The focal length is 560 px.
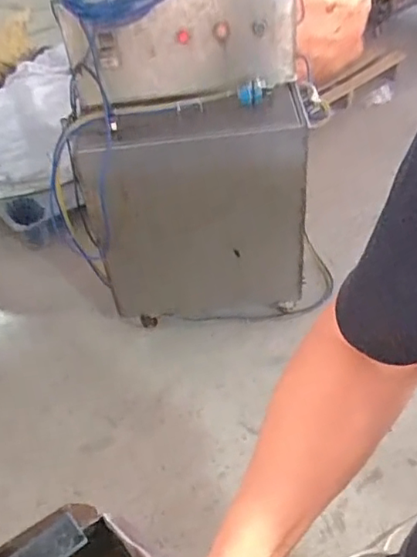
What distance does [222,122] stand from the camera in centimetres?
155.4

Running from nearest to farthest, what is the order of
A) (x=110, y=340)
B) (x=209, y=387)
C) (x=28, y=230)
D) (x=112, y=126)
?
(x=112, y=126)
(x=209, y=387)
(x=110, y=340)
(x=28, y=230)

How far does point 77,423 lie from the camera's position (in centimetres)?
176.7

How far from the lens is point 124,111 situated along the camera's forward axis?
5.151 ft

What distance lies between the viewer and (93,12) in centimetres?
153.0

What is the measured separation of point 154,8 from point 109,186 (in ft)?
1.46

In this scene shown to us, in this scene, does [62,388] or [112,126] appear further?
[62,388]

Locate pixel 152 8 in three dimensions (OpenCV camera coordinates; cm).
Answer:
(-14.0, -66.4, 149.7)

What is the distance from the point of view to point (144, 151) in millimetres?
1521

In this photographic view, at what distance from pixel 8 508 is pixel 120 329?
2.313ft

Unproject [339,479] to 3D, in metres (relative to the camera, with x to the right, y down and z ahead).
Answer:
(0.105, 0.160, 0.427)

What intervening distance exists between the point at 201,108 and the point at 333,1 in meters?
1.46

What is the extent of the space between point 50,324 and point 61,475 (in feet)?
2.03

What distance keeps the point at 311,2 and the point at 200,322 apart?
1458 mm

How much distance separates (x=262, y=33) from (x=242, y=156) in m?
0.31

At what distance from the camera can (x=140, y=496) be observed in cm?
153.3

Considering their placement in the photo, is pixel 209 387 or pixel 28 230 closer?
pixel 209 387

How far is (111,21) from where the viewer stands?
1.53m

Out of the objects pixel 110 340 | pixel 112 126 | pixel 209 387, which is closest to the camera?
pixel 112 126

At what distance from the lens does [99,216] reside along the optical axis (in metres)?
1.61

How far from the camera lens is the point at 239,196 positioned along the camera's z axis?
1670 mm

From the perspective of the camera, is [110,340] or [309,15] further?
[309,15]

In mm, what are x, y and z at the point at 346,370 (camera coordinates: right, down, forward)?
(105, 70, 416)
